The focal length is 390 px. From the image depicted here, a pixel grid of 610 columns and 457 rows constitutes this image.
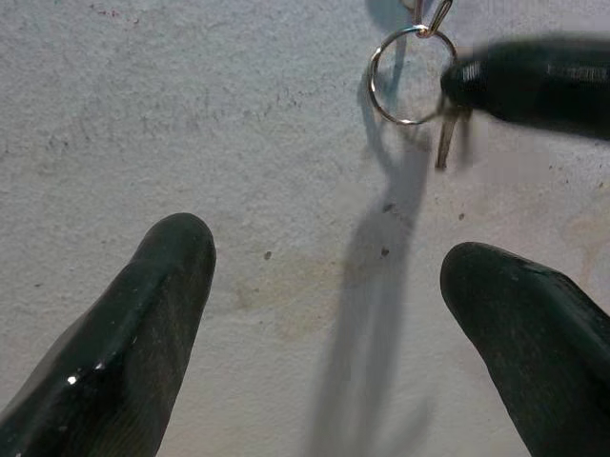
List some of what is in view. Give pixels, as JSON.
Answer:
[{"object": "key ring", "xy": [408, 76]}]

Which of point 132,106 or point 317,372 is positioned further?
point 317,372

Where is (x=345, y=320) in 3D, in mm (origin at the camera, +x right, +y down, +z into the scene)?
(22, 51, 217)

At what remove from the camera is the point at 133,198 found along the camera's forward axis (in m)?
0.15

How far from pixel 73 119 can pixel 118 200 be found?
0.03 meters

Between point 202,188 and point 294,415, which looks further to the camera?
point 294,415

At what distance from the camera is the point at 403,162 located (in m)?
0.19

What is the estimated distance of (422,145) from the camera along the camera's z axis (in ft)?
0.61

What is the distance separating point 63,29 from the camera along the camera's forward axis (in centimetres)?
12.1

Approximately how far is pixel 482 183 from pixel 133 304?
19.4 cm

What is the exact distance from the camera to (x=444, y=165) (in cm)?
19.5

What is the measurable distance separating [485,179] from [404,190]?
0.05m

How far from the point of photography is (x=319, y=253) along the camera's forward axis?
19.2 centimetres

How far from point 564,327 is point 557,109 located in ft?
0.28

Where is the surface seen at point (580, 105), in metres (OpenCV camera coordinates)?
(0.083, -0.037, 0.116)

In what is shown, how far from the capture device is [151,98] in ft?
0.45

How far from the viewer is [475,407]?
0.30 m

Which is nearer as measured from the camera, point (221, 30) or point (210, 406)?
point (221, 30)
